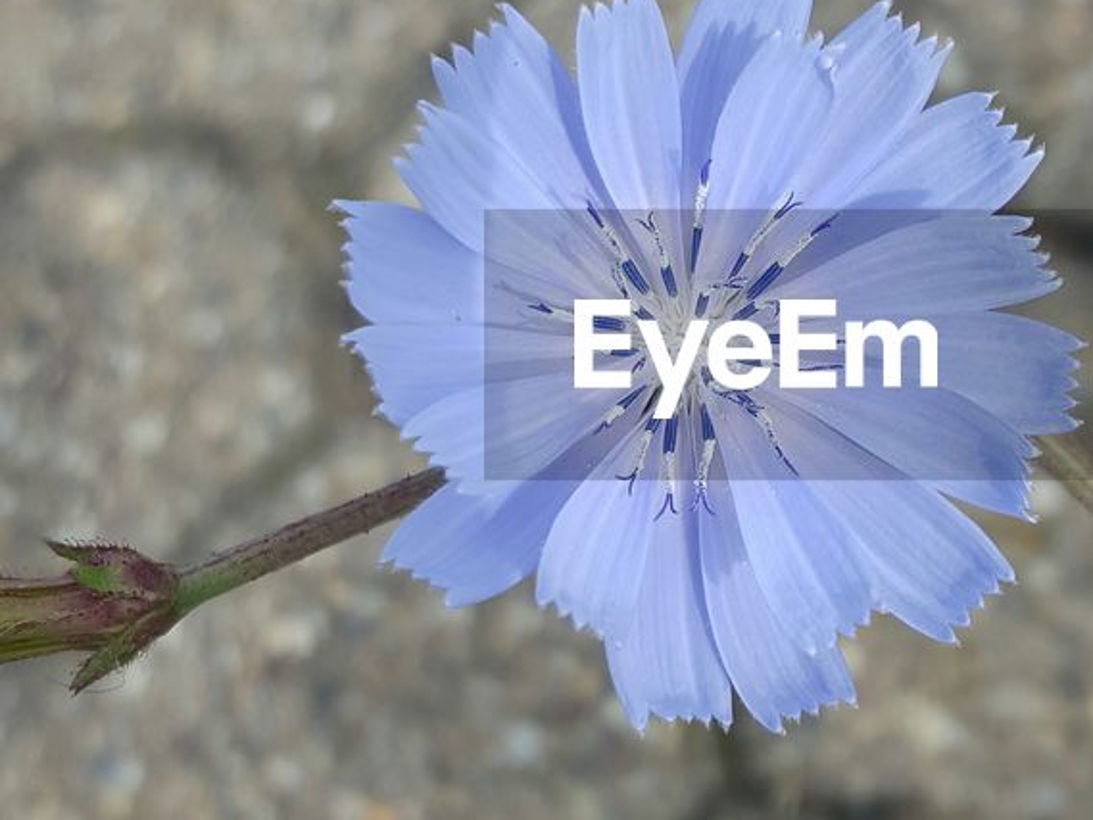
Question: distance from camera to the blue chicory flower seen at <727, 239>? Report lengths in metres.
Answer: 0.170 m

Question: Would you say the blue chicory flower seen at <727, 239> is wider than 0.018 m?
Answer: yes

